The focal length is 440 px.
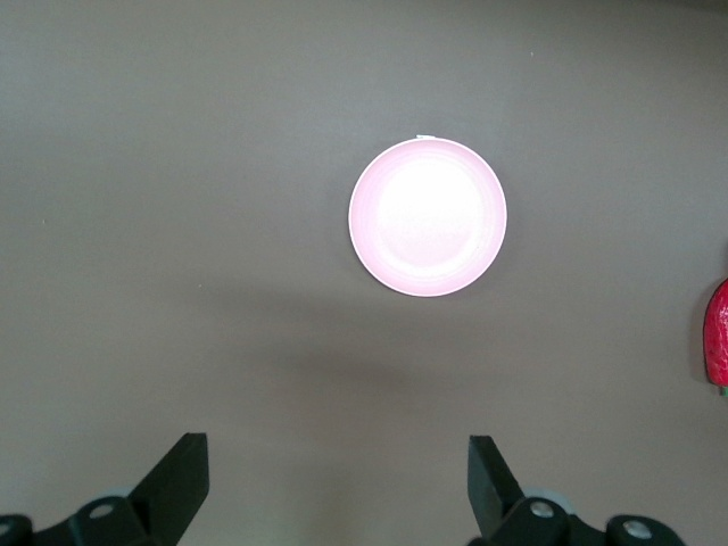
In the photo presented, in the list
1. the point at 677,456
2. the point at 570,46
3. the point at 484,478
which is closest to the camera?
the point at 484,478

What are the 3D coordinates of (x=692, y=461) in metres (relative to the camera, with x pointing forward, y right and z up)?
(0.619, 0.460, -0.260)

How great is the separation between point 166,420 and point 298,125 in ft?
1.459

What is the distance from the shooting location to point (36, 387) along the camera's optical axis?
0.614 metres

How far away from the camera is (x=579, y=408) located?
609 mm

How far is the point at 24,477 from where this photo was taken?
63.3 centimetres

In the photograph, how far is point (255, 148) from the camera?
0.563m

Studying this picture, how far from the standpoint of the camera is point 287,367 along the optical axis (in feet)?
1.986

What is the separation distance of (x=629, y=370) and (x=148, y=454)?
686mm

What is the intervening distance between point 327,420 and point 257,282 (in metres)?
0.214

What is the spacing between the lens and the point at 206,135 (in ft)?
1.842

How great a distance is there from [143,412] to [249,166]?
1.229 feet

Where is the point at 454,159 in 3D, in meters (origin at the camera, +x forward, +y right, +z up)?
(0.554, 0.109, 0.149)

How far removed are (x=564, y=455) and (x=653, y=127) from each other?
45.4 centimetres

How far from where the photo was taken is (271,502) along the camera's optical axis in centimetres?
63.6

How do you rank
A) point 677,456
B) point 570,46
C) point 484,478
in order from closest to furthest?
point 484,478, point 570,46, point 677,456

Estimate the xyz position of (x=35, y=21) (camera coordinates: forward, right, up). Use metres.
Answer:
(0.544, -0.410, 0.318)

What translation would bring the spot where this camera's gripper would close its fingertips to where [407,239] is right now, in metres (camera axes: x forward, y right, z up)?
(0.409, 0.063, 0.112)

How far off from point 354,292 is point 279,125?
0.235m

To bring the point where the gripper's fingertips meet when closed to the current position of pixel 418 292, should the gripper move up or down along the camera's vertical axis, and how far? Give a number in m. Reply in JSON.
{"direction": "up", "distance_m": 0.043}

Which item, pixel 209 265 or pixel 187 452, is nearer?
pixel 187 452

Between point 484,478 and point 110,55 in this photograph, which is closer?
point 484,478

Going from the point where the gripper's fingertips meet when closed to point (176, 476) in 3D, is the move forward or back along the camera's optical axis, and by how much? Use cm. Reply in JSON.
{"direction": "back", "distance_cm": 3.8}

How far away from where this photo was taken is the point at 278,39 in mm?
543

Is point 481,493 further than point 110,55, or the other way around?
point 110,55

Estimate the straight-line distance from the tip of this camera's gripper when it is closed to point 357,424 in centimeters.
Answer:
47.4

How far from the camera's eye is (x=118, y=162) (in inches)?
22.35
